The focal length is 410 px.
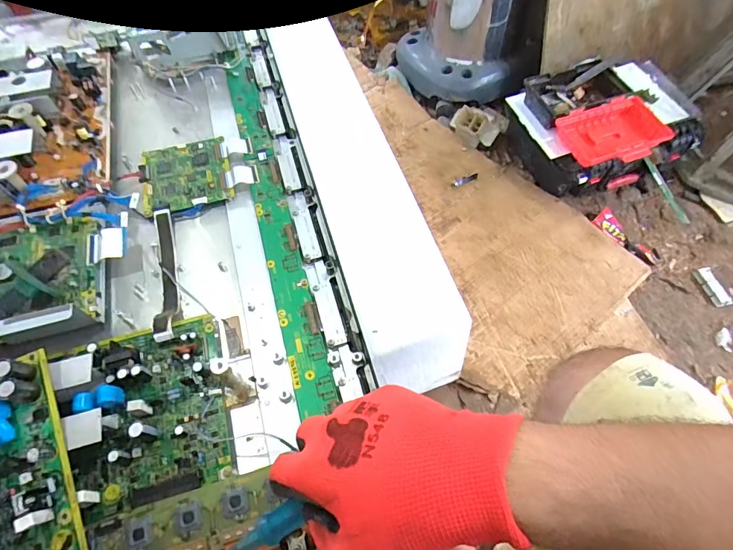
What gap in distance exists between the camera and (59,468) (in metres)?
0.361

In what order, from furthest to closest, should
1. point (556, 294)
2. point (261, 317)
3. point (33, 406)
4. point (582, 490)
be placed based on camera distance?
point (556, 294) → point (261, 317) → point (33, 406) → point (582, 490)

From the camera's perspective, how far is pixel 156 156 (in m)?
0.597

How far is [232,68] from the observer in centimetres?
69.2

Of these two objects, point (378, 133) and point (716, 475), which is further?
point (378, 133)

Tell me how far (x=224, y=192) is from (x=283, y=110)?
16.9 cm

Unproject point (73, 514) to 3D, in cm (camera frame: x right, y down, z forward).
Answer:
(-24.5, 20.0, 34.6)

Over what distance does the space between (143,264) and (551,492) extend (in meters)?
0.503

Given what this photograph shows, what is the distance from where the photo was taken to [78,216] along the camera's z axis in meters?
0.521

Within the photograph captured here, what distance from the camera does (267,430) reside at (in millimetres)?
417

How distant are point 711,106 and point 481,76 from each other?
0.594 metres

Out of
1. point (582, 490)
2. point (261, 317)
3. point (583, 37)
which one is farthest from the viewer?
point (583, 37)

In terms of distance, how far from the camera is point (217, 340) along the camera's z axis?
468 mm

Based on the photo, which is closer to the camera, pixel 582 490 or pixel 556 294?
pixel 582 490

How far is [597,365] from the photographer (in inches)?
11.85

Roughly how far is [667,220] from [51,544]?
1179 mm

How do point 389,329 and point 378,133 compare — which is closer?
point 389,329

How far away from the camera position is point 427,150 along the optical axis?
1071 millimetres

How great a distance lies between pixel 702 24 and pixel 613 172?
1.620ft

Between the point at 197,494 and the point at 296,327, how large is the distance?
18.1cm

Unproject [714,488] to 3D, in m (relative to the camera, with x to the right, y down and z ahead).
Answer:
(0.166, 0.102, 0.198)

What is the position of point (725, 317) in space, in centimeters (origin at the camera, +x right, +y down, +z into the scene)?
(72.0, 8.6, 83.2)

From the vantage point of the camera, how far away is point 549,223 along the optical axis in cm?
91.2
